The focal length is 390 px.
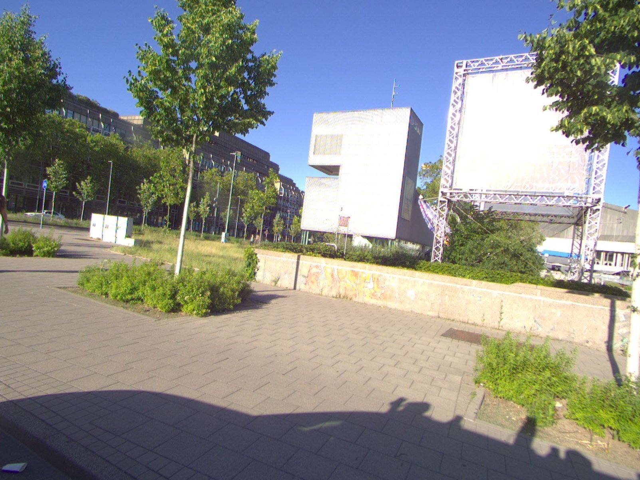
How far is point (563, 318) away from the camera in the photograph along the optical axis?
25.5 feet

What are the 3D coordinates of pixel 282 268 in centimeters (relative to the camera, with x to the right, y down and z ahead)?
(-104, 75, 1088)

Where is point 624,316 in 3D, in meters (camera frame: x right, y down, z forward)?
(5.57, 1.35, 7.36)

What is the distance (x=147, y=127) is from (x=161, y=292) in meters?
2.88

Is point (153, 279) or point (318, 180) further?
point (318, 180)

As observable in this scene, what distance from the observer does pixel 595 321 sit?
7.53 metres

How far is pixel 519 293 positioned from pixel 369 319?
10.5 ft

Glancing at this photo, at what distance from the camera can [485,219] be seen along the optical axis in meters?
17.0

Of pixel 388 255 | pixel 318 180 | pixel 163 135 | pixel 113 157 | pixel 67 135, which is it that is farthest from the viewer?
pixel 113 157

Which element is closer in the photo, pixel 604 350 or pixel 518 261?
pixel 604 350

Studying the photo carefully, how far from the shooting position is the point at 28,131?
11007mm

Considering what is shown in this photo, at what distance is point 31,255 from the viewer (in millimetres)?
10886

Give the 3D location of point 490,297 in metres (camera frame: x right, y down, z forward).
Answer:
(3.59, 1.16, 8.40)

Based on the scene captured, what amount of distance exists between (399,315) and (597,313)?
365 centimetres

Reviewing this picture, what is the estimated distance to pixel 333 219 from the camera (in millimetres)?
36808

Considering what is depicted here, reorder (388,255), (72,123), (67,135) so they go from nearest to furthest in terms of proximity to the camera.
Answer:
1. (388,255)
2. (67,135)
3. (72,123)

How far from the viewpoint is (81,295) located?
6711 millimetres

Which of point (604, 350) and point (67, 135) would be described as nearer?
point (604, 350)

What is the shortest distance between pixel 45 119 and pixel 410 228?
31.3 meters

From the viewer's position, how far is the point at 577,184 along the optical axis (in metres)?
13.5

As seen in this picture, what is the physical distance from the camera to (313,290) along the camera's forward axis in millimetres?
10349

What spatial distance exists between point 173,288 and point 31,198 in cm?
7467

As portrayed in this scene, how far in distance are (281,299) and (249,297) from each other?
852mm
